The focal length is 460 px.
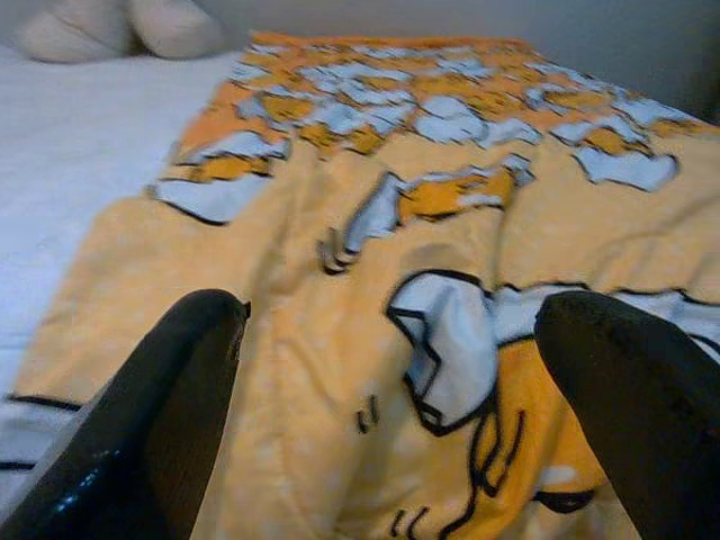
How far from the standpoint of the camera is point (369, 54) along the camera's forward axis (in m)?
1.148

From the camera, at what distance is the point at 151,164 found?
566 millimetres

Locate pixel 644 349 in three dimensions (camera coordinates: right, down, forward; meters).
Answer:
(0.044, 0.013, 0.071)

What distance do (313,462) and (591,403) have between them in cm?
23.7

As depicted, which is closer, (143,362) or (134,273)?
(143,362)

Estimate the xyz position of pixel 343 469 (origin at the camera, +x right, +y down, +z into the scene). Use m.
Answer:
(-0.011, 0.131, 0.293)

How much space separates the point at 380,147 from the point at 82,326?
40.1cm

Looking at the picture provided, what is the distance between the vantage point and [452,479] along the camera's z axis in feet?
0.967

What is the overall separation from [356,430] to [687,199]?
1.331 ft

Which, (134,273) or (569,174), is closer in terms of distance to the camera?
(134,273)

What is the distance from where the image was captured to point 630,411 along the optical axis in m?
0.074

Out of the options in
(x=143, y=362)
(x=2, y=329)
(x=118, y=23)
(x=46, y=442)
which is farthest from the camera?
(x=118, y=23)

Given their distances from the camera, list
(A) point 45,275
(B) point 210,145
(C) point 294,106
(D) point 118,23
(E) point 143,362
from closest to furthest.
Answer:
(E) point 143,362 < (A) point 45,275 < (B) point 210,145 < (C) point 294,106 < (D) point 118,23

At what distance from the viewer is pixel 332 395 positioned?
0.965ft

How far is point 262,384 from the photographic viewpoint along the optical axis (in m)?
0.295

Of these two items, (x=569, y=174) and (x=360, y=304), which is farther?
(x=569, y=174)

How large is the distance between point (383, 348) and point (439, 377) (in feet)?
0.142

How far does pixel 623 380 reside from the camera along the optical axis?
75 millimetres

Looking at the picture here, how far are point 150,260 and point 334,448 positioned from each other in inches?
8.07

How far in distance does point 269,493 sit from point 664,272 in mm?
340

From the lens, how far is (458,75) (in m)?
0.966

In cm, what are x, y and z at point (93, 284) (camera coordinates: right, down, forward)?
(-20.0, 1.3, 34.1)

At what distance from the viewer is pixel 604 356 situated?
0.262 feet
